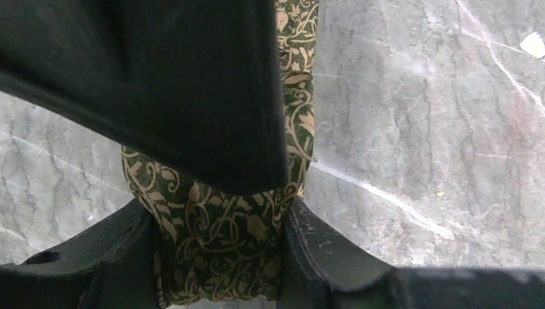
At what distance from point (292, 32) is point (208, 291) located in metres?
0.08

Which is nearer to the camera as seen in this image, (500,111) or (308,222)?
(308,222)

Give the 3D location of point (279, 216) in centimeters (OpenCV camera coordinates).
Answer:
(0.2, 1.7, 11.4)

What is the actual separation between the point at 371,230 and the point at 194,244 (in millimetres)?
75

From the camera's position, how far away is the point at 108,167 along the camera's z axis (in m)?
0.15

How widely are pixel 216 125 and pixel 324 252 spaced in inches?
1.38

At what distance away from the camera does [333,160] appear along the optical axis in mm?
159

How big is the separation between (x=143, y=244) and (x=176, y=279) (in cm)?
2.8

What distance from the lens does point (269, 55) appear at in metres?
0.06

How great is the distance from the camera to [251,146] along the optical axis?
0.07 m

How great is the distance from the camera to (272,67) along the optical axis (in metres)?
0.06

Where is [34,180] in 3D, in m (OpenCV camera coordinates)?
(-0.095, 0.010, 0.154)

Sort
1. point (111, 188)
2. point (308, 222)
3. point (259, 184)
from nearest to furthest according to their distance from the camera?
point (259, 184) < point (308, 222) < point (111, 188)

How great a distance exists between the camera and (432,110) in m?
0.16

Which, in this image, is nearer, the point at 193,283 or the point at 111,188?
the point at 193,283

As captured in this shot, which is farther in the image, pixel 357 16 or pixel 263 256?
pixel 357 16

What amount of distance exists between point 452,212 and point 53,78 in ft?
0.48

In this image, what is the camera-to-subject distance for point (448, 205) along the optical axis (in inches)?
6.28

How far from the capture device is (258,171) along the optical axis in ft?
0.25

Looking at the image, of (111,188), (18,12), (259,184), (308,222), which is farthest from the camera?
(111,188)

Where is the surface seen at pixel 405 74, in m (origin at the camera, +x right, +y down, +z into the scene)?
(0.052, -0.031, 0.161)

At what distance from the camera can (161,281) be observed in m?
0.11

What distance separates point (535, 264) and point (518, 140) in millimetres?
47
